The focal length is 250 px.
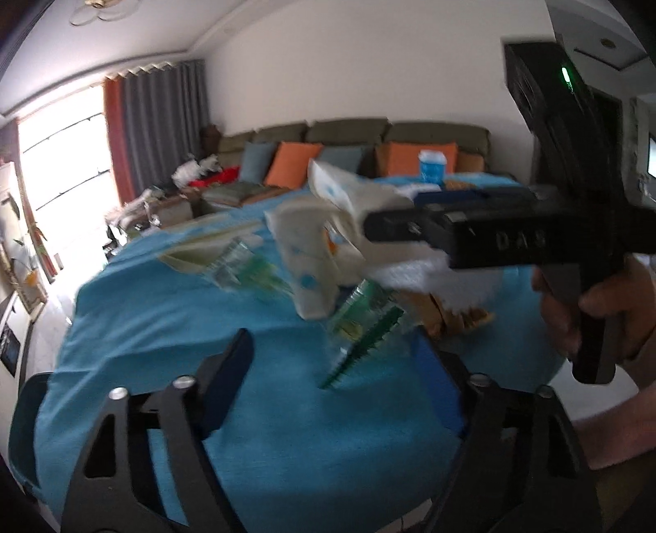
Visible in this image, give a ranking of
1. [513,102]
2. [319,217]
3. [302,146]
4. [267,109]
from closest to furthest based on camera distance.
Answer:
1. [319,217]
2. [513,102]
3. [302,146]
4. [267,109]

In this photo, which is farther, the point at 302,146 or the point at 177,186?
the point at 177,186

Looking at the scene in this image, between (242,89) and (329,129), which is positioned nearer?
(329,129)

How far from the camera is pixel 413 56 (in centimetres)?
128.7

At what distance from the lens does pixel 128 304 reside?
0.567 ft

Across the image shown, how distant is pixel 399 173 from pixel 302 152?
813 mm

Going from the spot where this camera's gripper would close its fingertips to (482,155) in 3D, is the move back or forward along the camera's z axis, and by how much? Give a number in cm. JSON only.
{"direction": "forward", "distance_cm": 112.8}

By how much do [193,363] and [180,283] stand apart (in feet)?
0.330

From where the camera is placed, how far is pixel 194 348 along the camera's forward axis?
13.2 centimetres

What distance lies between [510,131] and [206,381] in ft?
6.249

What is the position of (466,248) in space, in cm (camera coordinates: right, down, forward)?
(4.5, -0.6, 7.6)

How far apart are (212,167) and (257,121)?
73.5 cm

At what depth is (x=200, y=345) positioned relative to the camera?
135 mm

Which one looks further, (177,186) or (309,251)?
(177,186)

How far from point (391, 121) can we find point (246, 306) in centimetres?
192.3

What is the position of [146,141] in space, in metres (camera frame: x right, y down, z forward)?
(-2.427, -1.642, 2.375)

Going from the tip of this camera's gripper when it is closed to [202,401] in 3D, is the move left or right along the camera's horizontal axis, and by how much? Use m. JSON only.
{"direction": "left", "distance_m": 0.038}

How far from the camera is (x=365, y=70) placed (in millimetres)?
1546

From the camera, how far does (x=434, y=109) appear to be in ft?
4.671

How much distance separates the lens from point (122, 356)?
0.393 feet

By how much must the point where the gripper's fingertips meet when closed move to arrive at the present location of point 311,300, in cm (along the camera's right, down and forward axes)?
(-1.1, -1.5, 1.6)

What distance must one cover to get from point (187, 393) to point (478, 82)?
1.959 meters

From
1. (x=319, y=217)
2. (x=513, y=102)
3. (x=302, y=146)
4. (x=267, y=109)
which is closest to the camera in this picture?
(x=319, y=217)

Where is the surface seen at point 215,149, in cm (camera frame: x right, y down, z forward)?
(-157.6, -158.6, 293.7)

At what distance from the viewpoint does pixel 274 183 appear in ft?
6.348

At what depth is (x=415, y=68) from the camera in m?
1.336

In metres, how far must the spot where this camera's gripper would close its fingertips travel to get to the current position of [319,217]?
0.063
